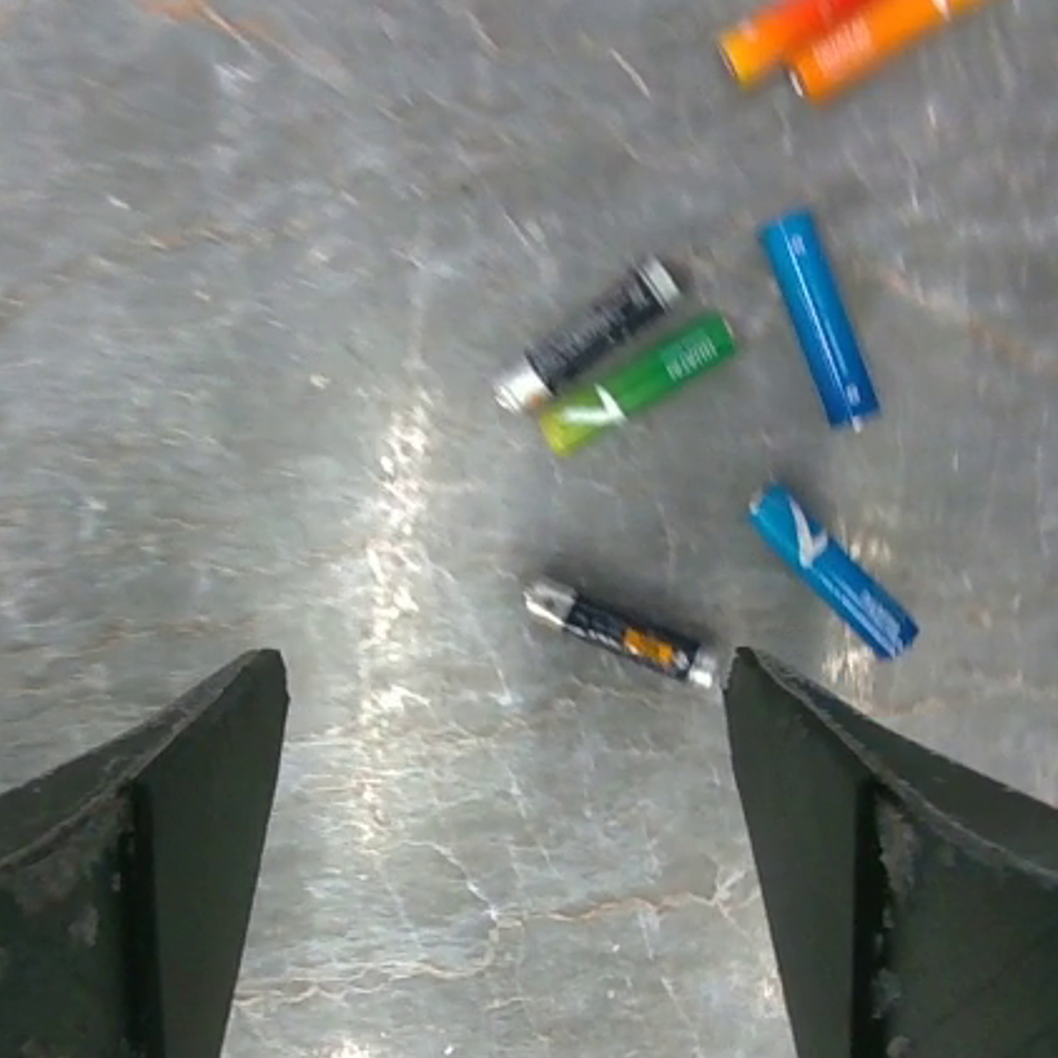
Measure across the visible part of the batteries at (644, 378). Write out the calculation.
Physical span ≈ 4.3 cm
Edge pixels: (544, 437), (730, 328)
Span in the image = sqrt((730 - 544)^2 + (437 - 328)^2) = 216 px
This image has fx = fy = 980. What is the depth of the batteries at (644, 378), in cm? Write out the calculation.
Depth = focal length * physical span / span in the image = 980 * 4.3 / 216 = 19.5 cm
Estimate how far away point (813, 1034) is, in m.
0.113
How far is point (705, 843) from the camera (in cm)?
21.8
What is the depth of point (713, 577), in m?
0.210
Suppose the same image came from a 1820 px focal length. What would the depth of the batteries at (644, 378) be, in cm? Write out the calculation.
Depth = focal length * physical span / span in the image = 1820 * 4.3 / 216 = 36.2 cm
